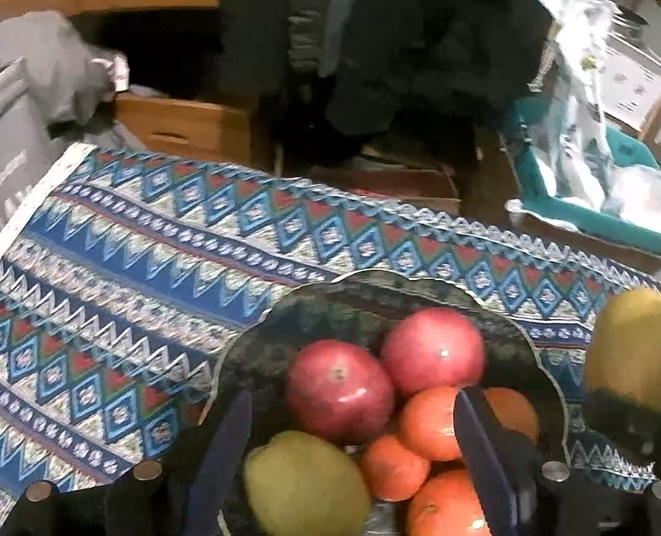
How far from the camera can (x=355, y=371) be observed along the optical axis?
241 millimetres

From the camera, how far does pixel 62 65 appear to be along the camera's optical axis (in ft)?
1.619

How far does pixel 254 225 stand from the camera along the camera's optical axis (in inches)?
13.87

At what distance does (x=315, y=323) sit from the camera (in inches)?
12.44

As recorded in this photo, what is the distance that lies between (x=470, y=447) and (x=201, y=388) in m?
0.234

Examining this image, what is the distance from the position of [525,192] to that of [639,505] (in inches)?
20.78

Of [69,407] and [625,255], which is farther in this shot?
[625,255]

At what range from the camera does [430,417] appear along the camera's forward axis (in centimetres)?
21.0

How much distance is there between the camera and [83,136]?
63.8cm

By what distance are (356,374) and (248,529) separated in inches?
4.56

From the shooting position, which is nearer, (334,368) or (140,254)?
(334,368)

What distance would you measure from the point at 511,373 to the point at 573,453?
89mm

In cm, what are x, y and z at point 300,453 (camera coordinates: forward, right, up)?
(20.7, -1.8, -10.4)

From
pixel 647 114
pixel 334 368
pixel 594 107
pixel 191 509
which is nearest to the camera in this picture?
pixel 191 509

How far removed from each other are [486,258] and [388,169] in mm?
489

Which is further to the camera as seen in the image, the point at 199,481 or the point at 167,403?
the point at 167,403

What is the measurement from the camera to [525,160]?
0.523 metres

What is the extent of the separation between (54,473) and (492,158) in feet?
2.321

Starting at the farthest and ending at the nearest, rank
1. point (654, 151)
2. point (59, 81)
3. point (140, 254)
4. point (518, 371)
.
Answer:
point (654, 151) → point (59, 81) → point (140, 254) → point (518, 371)

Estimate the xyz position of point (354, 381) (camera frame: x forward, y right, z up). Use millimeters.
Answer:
(238, 15, -70)

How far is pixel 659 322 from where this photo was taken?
126 mm

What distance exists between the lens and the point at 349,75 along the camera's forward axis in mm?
478

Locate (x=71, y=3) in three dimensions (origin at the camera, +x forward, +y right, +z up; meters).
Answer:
(0.530, -0.516, 0.528)
